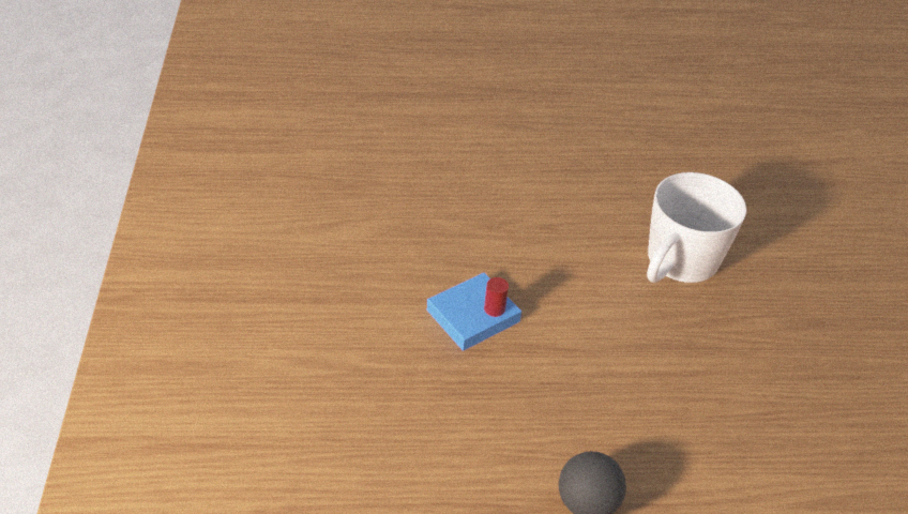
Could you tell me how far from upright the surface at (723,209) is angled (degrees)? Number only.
6
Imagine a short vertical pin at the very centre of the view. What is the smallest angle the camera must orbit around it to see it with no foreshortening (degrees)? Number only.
45
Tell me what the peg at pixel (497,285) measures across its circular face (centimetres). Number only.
2.1
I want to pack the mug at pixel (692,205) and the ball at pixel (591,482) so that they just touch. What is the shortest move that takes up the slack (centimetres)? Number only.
21.3
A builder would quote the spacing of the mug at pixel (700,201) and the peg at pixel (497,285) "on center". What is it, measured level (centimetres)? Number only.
22.4
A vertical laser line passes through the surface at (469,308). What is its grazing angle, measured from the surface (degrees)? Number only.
90
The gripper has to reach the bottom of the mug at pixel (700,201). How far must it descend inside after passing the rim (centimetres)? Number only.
6.9
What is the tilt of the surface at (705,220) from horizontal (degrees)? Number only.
83
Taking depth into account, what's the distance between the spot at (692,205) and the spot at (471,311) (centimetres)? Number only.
27.2
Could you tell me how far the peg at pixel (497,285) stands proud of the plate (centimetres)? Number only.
3.3
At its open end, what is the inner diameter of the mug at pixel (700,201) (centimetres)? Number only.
8.7
